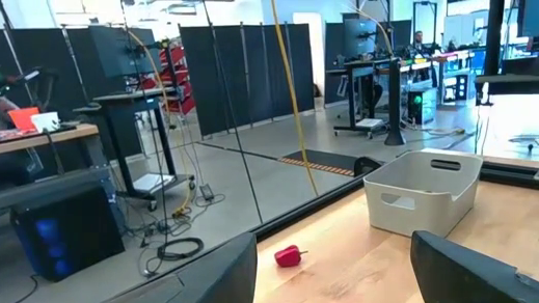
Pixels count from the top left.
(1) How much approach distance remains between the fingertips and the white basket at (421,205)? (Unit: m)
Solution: Approximately 0.355 m.
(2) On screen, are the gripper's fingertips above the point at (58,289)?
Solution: Yes.
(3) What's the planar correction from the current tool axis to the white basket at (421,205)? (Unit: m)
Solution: 0.163 m to the right, 0.132 m down.
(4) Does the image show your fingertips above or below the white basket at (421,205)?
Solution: Below.
